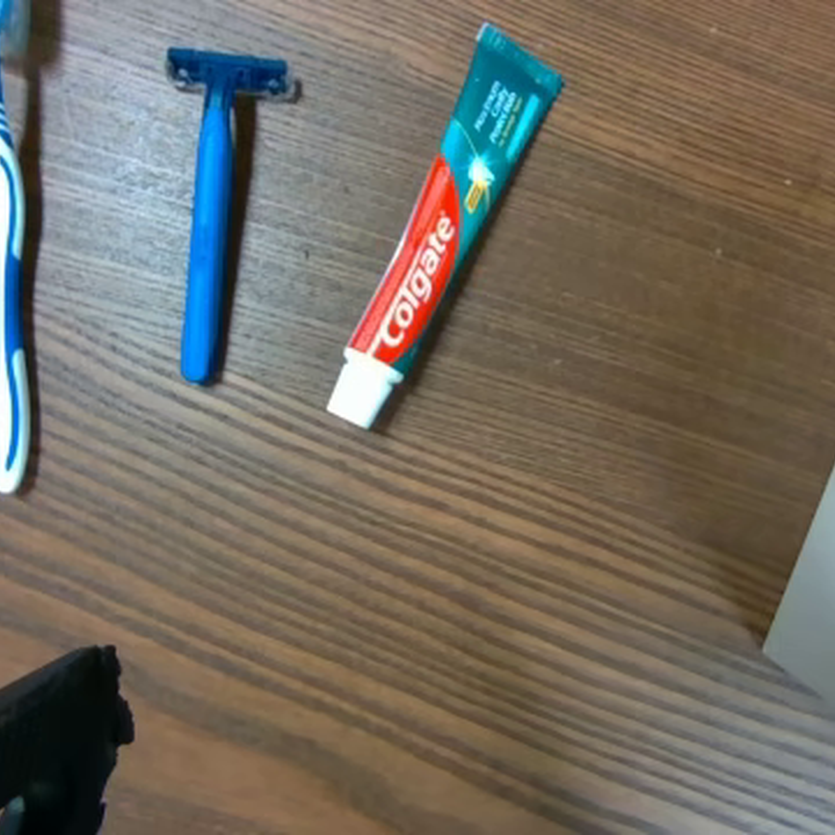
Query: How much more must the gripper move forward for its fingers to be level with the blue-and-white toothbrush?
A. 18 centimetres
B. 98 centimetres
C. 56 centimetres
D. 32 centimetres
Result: A.
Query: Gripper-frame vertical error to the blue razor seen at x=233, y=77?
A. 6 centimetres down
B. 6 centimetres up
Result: B.
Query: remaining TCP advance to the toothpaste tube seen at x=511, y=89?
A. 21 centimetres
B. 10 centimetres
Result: A.
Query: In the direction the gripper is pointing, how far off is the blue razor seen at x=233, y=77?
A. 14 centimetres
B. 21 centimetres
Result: B.
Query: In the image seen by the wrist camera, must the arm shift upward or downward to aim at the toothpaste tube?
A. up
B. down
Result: A.
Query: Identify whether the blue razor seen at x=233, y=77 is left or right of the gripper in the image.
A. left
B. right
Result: A.
